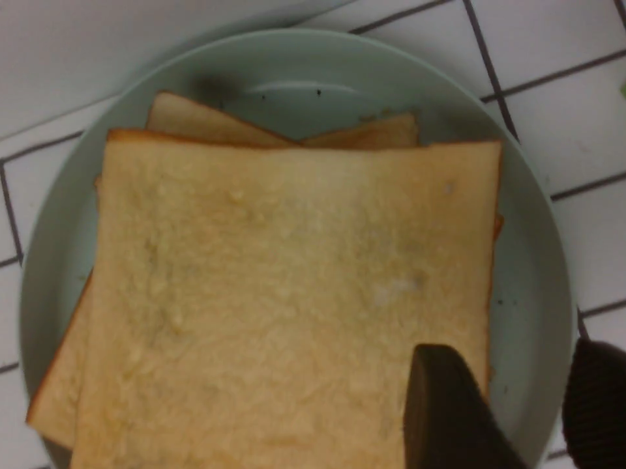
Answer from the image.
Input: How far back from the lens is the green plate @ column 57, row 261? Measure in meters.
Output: 0.224 m
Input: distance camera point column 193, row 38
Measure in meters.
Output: 0.225 m
